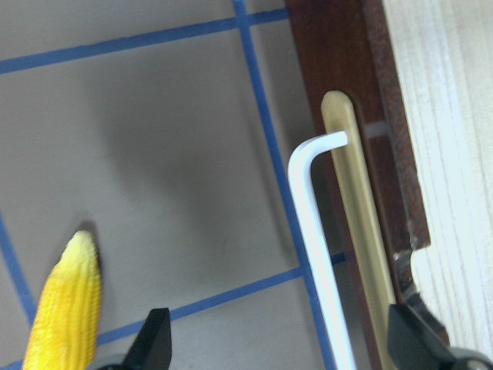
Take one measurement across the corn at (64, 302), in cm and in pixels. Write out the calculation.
True size ≈ 4.4 cm
Opposite edges: (40, 297), (98, 311)
Size in pixels = √((98 − 40)² + (311 − 297)²) = 60 px
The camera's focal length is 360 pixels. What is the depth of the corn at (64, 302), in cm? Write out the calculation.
Distance = focal length × true size / size in pixels = 360 × 4.4 / 60 = 26.4 cm
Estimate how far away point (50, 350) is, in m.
0.264
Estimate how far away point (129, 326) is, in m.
0.320
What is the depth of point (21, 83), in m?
0.282
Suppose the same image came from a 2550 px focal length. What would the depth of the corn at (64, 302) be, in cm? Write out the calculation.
Distance = focal length × true size / size in pixels = 2550 × 4.4 / 60 = 187.0 cm
